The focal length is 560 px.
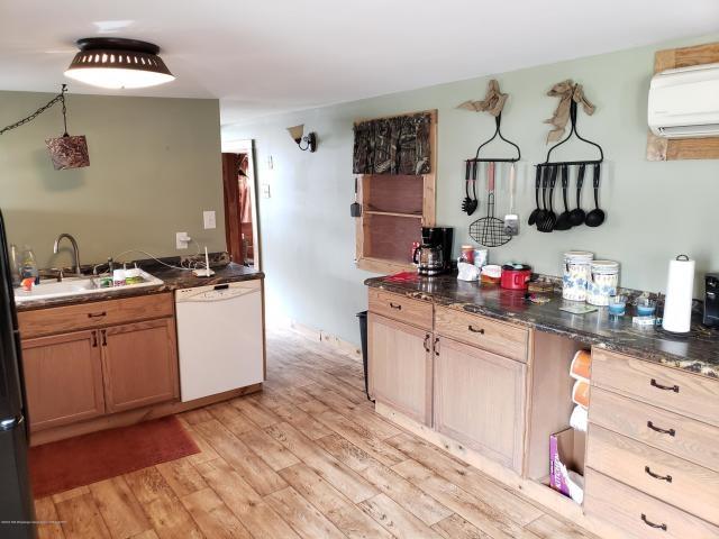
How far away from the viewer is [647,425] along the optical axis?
2080mm

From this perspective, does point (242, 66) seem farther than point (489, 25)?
Yes

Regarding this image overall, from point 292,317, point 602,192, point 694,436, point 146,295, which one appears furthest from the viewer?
point 292,317

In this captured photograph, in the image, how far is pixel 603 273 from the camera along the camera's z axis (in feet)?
8.64

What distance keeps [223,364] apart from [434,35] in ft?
7.85

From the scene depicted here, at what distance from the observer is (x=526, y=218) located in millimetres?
3133

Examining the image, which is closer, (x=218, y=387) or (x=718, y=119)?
(x=718, y=119)

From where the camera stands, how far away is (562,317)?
249cm

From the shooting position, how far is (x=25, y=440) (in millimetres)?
1407

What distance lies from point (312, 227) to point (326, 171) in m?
0.55

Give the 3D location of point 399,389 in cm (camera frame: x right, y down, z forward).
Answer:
(23, 70, 326)

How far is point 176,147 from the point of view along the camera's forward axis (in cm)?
397

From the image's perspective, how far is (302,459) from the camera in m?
3.00

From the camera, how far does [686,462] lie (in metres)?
1.98

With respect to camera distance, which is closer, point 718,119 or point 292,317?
point 718,119

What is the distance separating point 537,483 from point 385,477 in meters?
0.73

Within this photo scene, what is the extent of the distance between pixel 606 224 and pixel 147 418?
2872 millimetres

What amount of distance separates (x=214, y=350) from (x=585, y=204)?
2.37 metres

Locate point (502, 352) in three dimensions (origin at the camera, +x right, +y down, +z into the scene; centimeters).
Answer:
(67, 38, 261)

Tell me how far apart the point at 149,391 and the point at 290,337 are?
1.89 meters

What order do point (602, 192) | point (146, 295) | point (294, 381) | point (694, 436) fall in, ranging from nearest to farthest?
point (694, 436), point (602, 192), point (146, 295), point (294, 381)

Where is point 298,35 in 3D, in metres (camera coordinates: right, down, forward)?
(-0.25, -0.95, 2.27)

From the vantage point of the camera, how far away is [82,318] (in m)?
3.12
